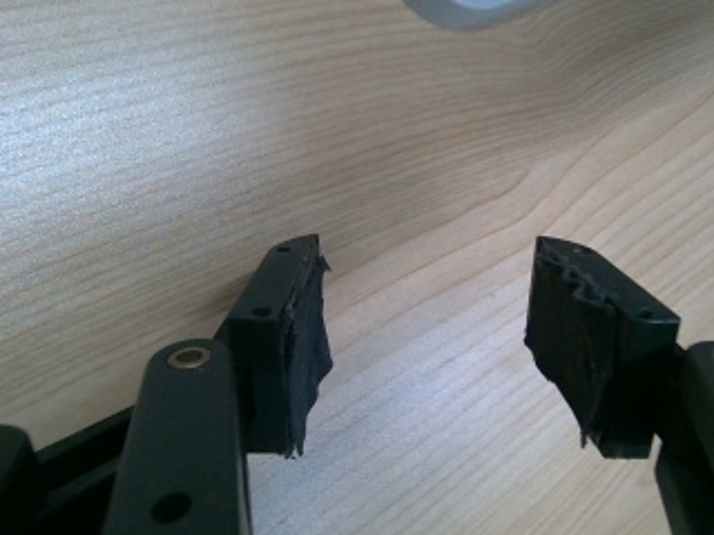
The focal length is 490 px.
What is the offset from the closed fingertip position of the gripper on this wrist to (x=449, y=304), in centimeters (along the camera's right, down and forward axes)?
(1.2, 0.9, 3.0)

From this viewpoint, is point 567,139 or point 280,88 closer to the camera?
point 280,88

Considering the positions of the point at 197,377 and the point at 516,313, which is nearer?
the point at 197,377

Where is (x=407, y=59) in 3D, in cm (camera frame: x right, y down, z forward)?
(1.4, -5.8, 13.3)

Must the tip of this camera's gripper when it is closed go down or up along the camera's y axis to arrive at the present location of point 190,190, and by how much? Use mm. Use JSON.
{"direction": "up", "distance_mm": 19}

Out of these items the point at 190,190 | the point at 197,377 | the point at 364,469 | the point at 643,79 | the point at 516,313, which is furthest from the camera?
the point at 643,79

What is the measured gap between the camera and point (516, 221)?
5.93 inches

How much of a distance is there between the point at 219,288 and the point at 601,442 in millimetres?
84

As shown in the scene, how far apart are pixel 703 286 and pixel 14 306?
23.4 cm

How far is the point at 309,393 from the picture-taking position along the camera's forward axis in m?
0.088

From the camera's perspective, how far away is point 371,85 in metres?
0.129

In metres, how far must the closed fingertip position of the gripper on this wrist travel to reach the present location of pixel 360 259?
0.023

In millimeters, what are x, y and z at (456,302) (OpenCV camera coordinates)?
(29, 10, 142)

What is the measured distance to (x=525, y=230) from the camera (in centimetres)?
15.2

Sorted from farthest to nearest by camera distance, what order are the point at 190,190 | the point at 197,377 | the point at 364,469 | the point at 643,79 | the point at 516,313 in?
1. the point at 643,79
2. the point at 516,313
3. the point at 364,469
4. the point at 190,190
5. the point at 197,377

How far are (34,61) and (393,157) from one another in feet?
0.268

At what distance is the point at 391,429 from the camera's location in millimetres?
134

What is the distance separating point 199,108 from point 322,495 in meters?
0.100

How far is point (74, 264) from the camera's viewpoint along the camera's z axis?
0.101 m

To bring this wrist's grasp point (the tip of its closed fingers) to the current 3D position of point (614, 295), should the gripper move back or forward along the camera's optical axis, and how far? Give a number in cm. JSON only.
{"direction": "back", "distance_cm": 3.4}

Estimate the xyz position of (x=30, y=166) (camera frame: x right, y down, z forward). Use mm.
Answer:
(-64, -20, 98)

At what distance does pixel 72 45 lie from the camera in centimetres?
10.0

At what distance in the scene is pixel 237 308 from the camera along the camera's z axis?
2.99 inches

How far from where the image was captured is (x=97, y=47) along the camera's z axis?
0.334 feet

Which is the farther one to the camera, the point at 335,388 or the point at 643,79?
the point at 643,79

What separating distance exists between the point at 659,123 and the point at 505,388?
12.0 centimetres

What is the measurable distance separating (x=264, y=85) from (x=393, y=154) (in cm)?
3.8
